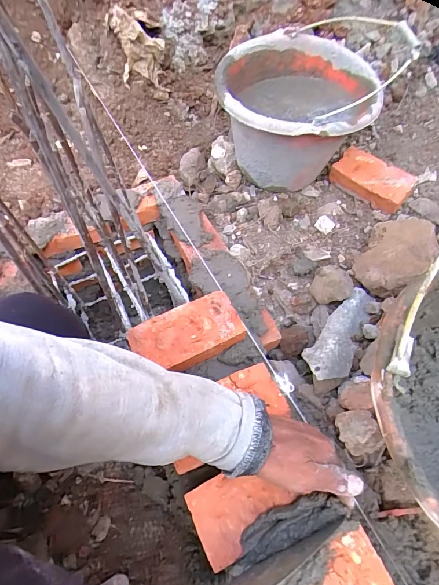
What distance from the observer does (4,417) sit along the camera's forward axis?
223 mm

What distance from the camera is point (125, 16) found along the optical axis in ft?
2.49

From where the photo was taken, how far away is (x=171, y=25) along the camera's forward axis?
0.84 metres

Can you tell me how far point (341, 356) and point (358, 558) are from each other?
0.856ft

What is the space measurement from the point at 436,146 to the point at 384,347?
632mm

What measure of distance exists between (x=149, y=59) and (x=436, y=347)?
0.85 metres

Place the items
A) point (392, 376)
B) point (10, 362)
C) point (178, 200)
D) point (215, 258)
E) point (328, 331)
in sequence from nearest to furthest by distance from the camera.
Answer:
point (10, 362)
point (392, 376)
point (328, 331)
point (215, 258)
point (178, 200)

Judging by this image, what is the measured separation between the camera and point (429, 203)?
68.4 centimetres

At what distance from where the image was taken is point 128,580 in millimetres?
438

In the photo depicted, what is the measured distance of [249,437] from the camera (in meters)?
0.32

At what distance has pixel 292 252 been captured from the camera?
2.224 feet

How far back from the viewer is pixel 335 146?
2.156ft

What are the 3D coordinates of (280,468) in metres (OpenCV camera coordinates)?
(0.056, 0.162, 0.317)

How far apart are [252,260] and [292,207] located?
0.15 metres

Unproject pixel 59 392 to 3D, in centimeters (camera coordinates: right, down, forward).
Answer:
(-11.1, 6.9, 24.0)

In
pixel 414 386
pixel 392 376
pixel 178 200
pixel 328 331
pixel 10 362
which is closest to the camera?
pixel 10 362

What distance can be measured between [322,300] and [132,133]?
2.032ft

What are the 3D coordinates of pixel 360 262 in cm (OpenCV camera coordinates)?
(25.6, -5.4, 62.4)

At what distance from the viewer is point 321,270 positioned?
62.2 cm

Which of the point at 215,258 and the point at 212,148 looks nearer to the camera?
the point at 215,258

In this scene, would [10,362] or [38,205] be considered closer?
[10,362]

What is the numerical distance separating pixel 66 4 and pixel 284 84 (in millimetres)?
957

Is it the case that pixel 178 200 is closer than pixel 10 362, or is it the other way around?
pixel 10 362
